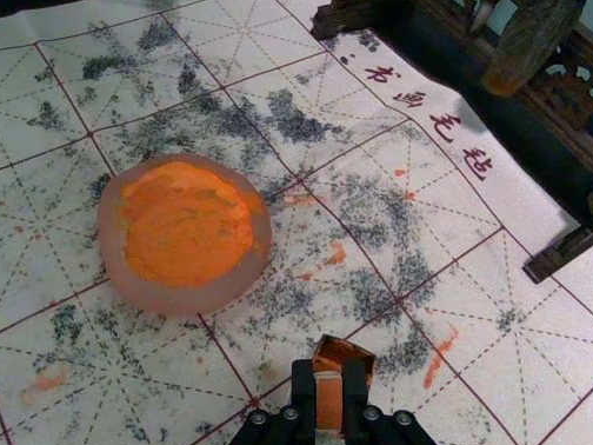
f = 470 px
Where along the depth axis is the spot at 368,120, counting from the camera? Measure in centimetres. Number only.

33.8

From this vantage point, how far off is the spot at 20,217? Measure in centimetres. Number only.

26.5

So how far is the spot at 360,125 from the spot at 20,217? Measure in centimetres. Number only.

22.6

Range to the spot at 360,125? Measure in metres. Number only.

0.335

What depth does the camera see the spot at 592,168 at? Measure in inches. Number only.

10.7

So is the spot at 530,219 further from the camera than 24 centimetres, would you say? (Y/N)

Y

